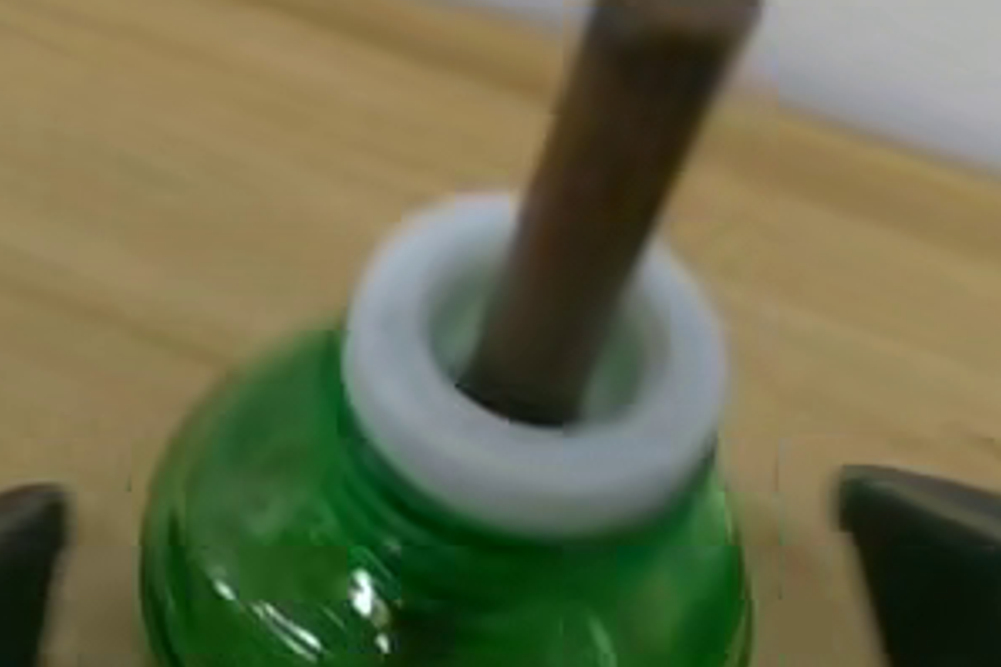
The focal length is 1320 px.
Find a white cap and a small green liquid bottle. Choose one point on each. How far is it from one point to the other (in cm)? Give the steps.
White cap: at (591, 476), depth ~ 7.4 cm
Small green liquid bottle: at (449, 628), depth ~ 7.9 cm
Difference in the image plane ~ 1.2 cm
Depth difference = 7.9 - 7.4 = 0.5 cm
Total distance = sqrt(difference in the image plane**2 + depth difference**2) = sqrt(1.2**2 + 0.5**2) = 1.3 cm
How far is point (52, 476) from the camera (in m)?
0.117
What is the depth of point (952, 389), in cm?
13.6
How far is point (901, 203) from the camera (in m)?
0.154
